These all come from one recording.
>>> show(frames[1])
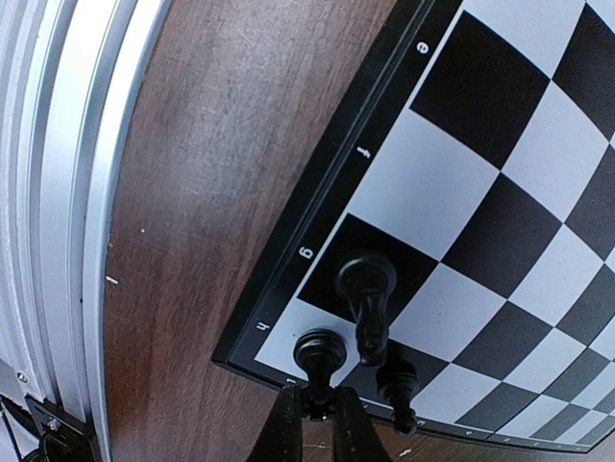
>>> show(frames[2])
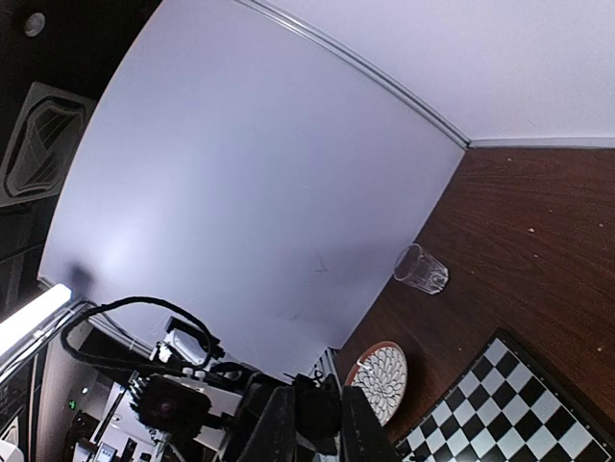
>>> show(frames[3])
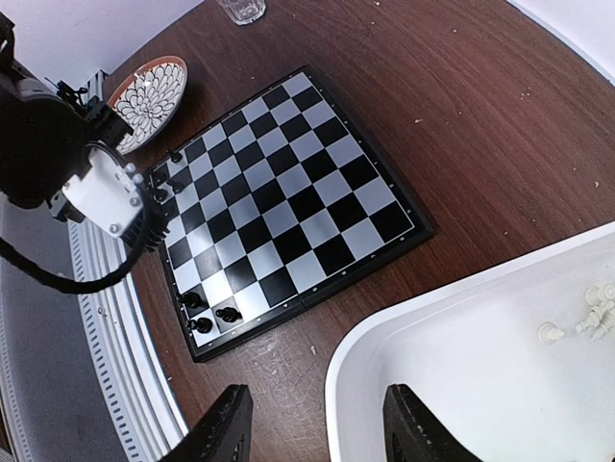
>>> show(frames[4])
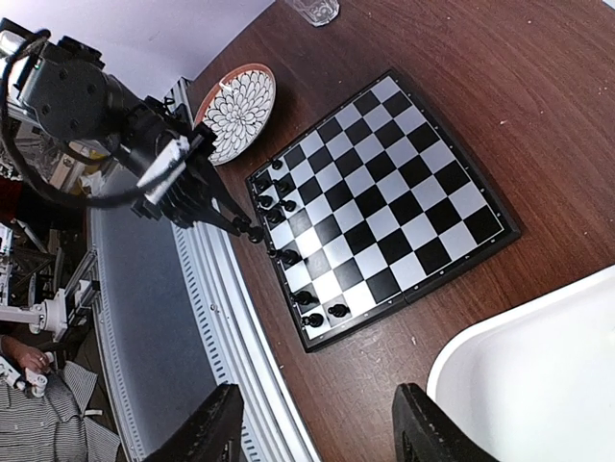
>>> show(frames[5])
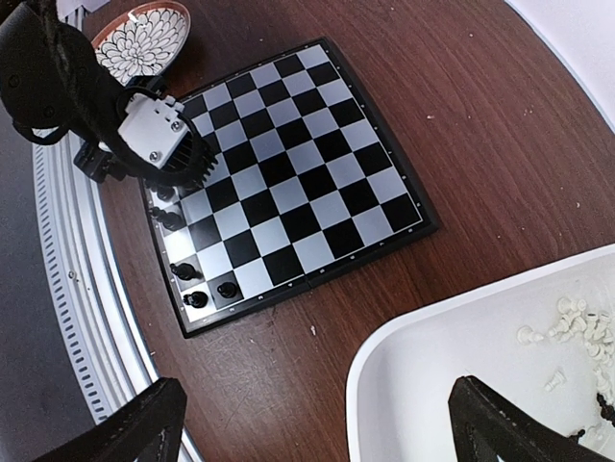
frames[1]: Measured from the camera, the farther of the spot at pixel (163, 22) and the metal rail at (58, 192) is the metal rail at (58, 192).
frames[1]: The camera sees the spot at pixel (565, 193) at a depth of 7.9 cm.
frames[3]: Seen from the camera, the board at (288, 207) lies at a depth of 34.0 cm.
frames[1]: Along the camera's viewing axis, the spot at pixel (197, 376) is 14.0 cm out.
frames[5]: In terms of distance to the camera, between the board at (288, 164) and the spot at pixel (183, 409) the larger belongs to the board at (288, 164).
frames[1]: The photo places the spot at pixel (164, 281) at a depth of 11.9 cm.
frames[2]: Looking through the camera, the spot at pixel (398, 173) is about 85.8 cm away.
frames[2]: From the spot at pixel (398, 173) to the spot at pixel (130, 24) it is 239.9 cm.
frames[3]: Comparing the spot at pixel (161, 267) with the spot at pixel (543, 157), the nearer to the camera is the spot at pixel (543, 157).
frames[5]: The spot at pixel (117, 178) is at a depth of 23.2 cm.
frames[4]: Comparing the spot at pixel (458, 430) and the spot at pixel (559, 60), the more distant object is the spot at pixel (559, 60).
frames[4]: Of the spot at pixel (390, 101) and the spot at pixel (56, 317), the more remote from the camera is the spot at pixel (56, 317).
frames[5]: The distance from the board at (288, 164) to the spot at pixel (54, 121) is 23.4 cm.
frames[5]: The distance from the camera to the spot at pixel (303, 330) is 31.2 cm.
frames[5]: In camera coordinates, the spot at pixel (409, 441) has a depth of 27.5 cm.
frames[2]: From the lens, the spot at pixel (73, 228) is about 76.6 cm away.
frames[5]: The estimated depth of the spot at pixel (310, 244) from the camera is 31.4 cm.
